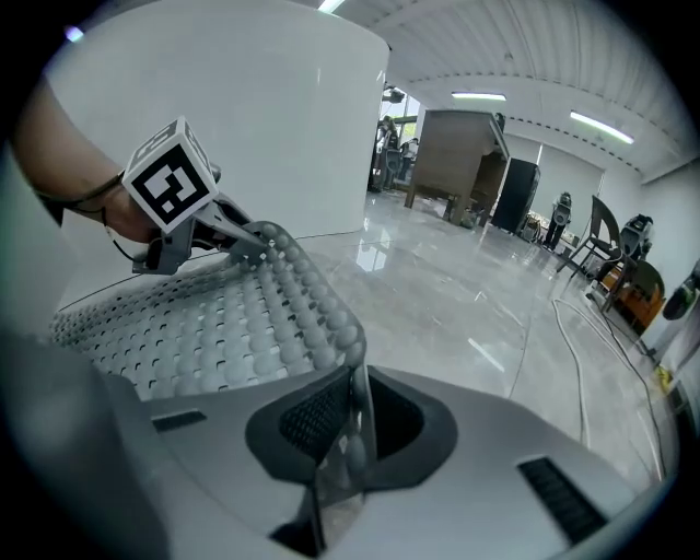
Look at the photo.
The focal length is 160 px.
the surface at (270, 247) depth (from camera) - 23.6cm
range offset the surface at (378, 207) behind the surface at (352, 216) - 52.1cm
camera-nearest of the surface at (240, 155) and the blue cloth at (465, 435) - Not in this picture
